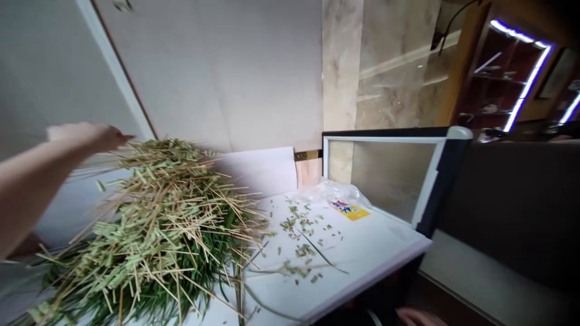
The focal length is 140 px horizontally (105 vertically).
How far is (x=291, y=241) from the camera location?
1.617 feet

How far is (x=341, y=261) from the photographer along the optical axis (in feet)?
1.323

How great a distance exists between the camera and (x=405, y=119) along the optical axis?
0.780 m

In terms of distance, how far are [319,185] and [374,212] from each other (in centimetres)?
27.1

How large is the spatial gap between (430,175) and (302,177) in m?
0.584

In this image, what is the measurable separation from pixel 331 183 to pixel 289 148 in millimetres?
335

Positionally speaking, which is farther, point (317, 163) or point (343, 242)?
point (317, 163)

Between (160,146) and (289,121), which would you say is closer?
(160,146)

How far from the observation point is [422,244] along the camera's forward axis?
1.488ft

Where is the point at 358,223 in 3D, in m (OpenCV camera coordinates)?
(0.286, 0.297, 0.559)

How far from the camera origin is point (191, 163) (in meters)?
0.454

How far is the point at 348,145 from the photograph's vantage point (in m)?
0.711

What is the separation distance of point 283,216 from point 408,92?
98.3cm

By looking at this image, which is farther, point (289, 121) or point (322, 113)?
point (322, 113)

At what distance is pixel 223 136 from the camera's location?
67.4 centimetres

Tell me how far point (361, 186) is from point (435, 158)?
47.3 cm

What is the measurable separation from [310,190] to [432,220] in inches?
20.28

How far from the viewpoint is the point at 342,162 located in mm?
788

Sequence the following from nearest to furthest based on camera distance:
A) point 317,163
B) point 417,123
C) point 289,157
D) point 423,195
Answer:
point 423,195 < point 289,157 < point 317,163 < point 417,123

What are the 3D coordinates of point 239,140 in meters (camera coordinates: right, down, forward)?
(-0.218, -0.157, 0.701)

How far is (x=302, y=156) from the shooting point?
85.7 centimetres

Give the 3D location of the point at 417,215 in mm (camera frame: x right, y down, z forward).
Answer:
(454, 228, 493)

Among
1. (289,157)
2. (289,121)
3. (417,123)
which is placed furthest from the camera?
(417,123)
